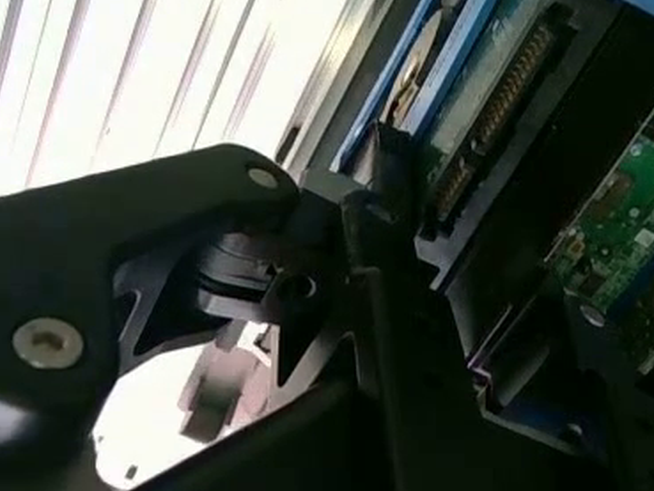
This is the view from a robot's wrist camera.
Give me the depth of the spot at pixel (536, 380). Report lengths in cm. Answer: 11.7
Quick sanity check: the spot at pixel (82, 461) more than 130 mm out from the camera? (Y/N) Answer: N.
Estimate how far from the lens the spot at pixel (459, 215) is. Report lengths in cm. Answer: 12.7
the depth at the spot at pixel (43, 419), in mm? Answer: 66
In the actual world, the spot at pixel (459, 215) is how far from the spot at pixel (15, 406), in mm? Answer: 82
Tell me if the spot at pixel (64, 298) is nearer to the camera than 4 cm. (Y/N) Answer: N.
